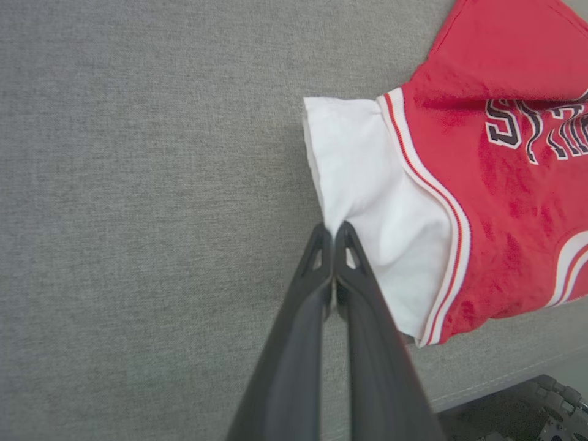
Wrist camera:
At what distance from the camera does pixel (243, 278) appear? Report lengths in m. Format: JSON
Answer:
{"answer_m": 0.160}
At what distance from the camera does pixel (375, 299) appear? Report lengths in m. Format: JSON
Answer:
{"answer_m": 0.071}
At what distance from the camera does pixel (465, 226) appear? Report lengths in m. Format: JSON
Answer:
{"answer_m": 0.156}
